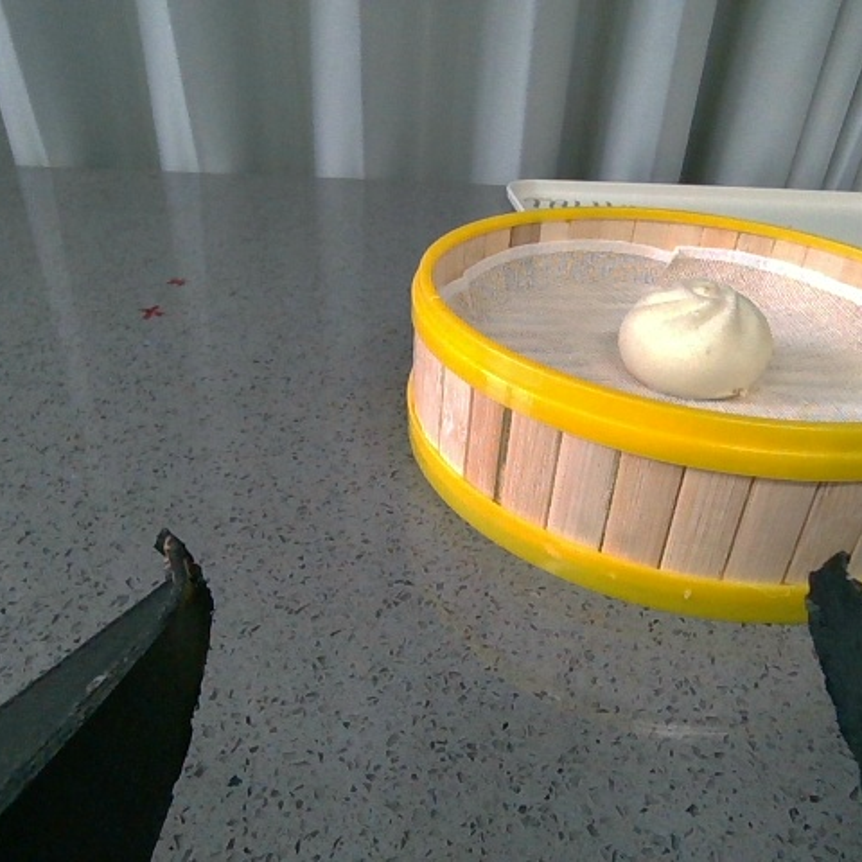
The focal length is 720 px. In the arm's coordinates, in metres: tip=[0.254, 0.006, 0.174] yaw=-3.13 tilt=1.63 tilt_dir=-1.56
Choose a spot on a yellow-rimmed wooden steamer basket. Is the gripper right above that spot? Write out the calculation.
Yellow-rimmed wooden steamer basket: pixel (656, 505)
Where the gripper would land: below the image
Gap right in the image ≈ 0.053 m
Gap up in the image ≈ 0.088 m
Image right, in the arm's axes = (cos(yaw), sin(yaw)) = (cos(-3.13), sin(-3.13)) = (-1.000, -0.012)
Image up, in the arm's axes = (-sin(yaw), cos(yaw)) = (0.012, -1.000)
Move = gap right · image right + gap up · image up = 0.053 · (-1.000, -0.012) + 0.088 · (0.012, -1.000) = (-0.052, -0.089) m
Target = tip + move = (0.254, 0.006) + (-0.052, -0.089) = (0.202, -0.083) m
Distance to move = √((-0.052)² + (-0.089)²) = 0.103 m
Lined up (within 0.02 m)? 0.103 ≥ 0.02, so no
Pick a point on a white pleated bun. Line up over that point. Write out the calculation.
White pleated bun: pixel (695, 340)
Where the gripper would land: below the image
Gap right in the image ≈ 0.086 m
Gap up in the image ≈ 0.167 m
Image right, in the arm's axes = (cos(yaw), sin(yaw)) = (cos(-3.13), sin(-3.13)) = (-1.000, -0.012)
Image up, in the arm's axes = (-sin(yaw), cos(yaw)) = (0.012, -1.000)
Move = gap right · image right + gap up · image up = 0.086 · (-1.000, -0.012) + 0.167 · (0.012, -1.000) = (-0.084, -0.168) m
Target = tip + move = (0.254, 0.006) + (-0.084, -0.168) = (0.170, -0.162) m
Distance to move = √((-0.084)² + (-0.168)²) = 0.188 m
Already lined up (within 0.02 m)? 0.188 ≥ 0.02, so no
